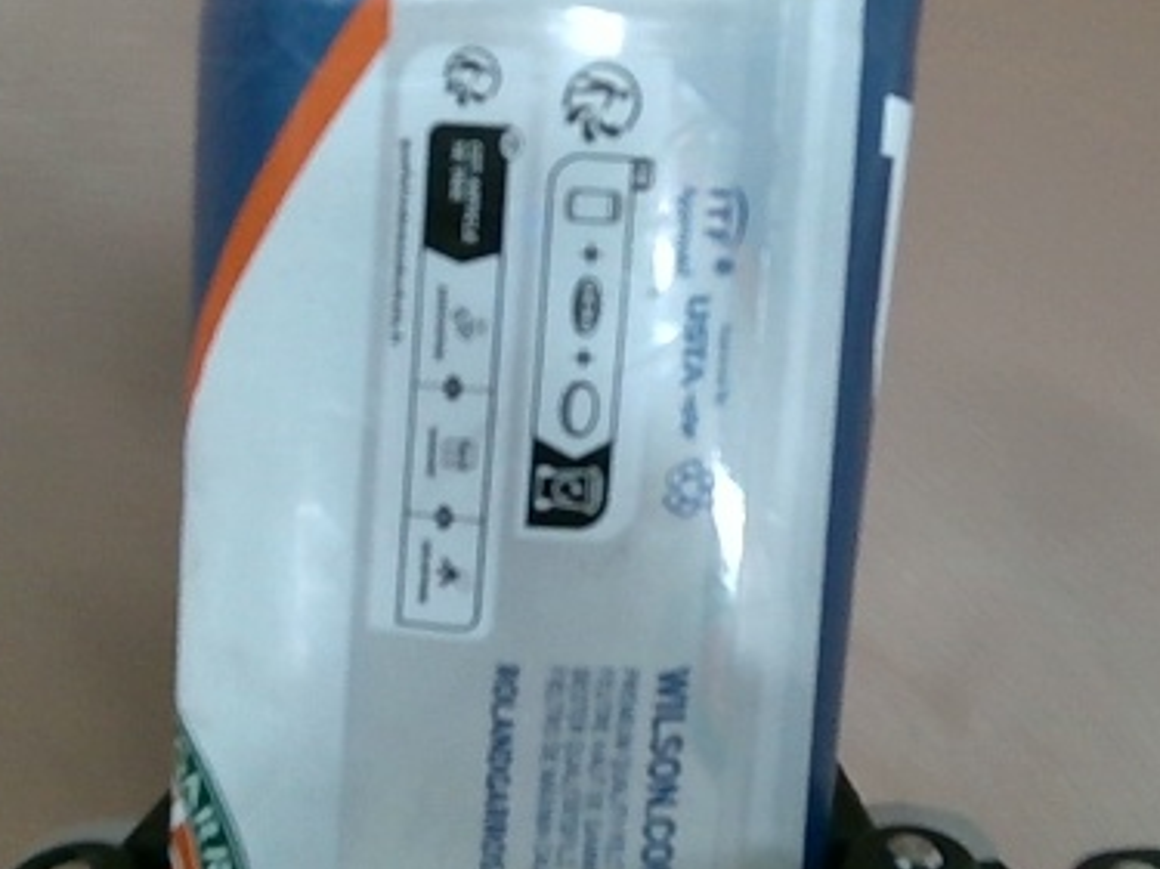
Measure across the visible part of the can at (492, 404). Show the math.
Actual span ≈ 6.6 cm
Endpoints: (188, 396), (872, 414)
Span in the image = √((872 − 188)² + (414 − 396)²) = 684 px
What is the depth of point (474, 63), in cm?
10.2
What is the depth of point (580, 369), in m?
0.106
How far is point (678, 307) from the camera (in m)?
0.107
